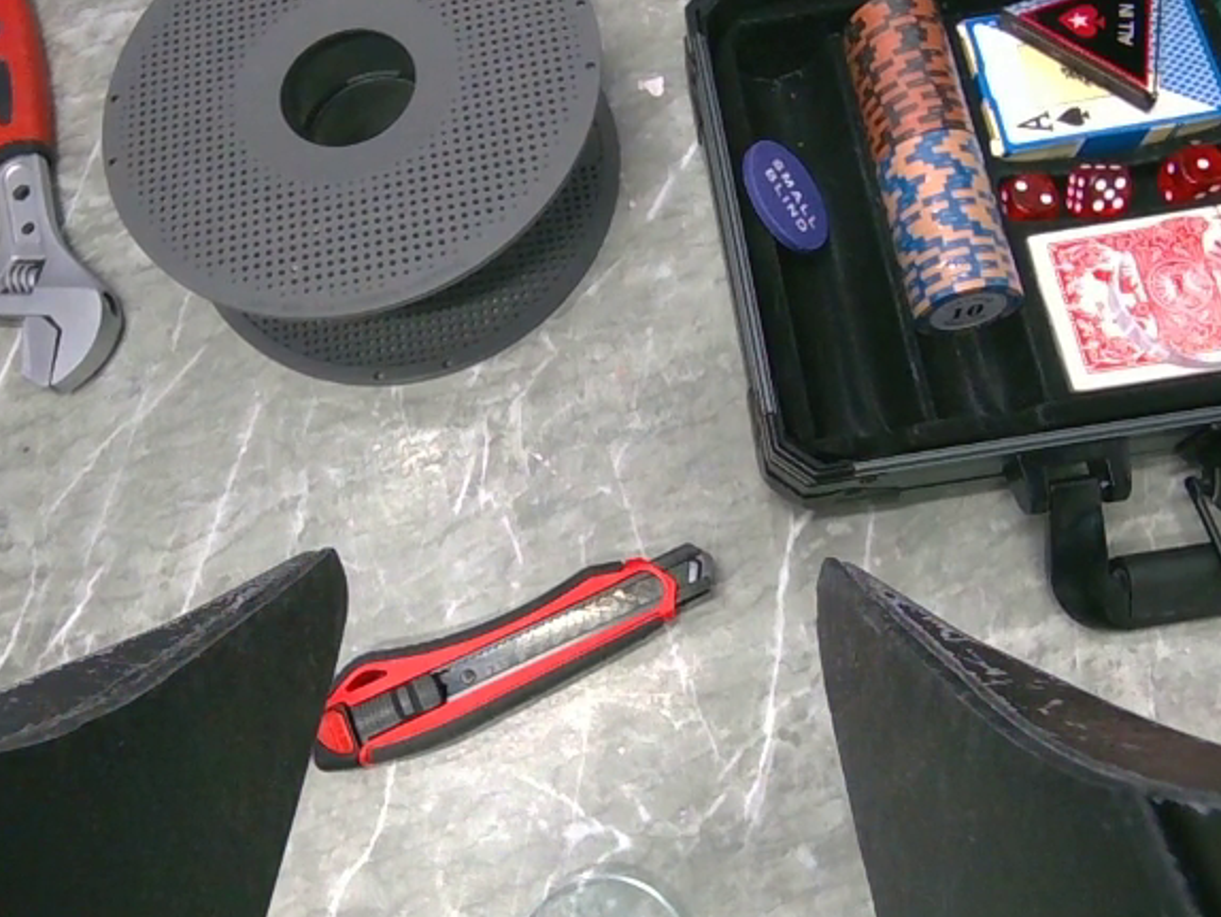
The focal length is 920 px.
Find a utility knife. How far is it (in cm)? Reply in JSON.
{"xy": [513, 658], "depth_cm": 33.9}
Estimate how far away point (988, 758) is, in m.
0.081
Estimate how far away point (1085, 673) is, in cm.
32.7
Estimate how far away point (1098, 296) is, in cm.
33.8
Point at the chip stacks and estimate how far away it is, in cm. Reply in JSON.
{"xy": [932, 156], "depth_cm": 34.0}
